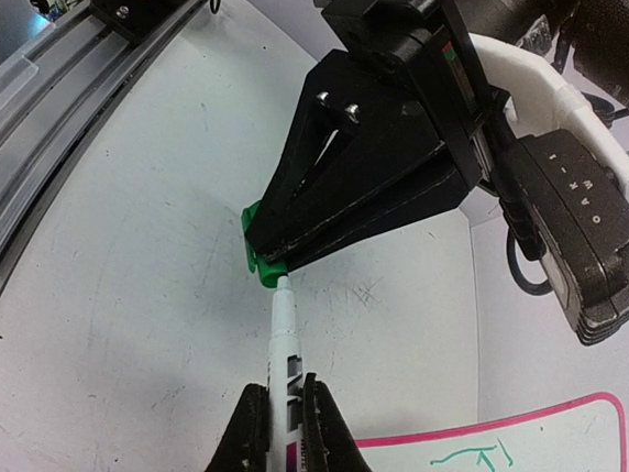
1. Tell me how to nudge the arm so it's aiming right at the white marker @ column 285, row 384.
Left 2 mm, up 7 mm.
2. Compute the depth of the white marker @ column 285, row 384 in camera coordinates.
91 mm.
